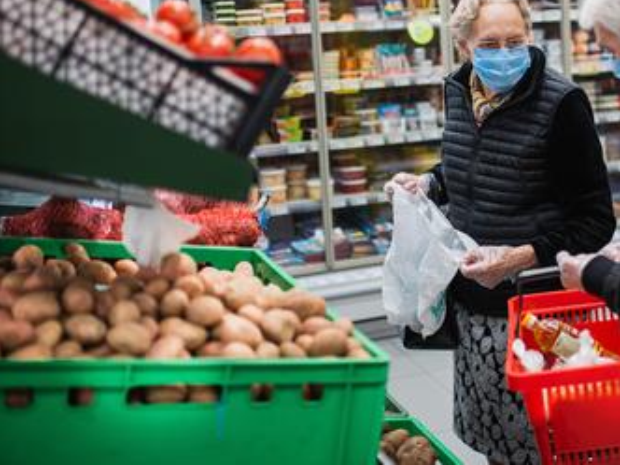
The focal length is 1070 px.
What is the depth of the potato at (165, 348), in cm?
147.9
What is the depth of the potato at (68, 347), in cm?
146.1
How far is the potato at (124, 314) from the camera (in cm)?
153.5
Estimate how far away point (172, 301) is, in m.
1.589
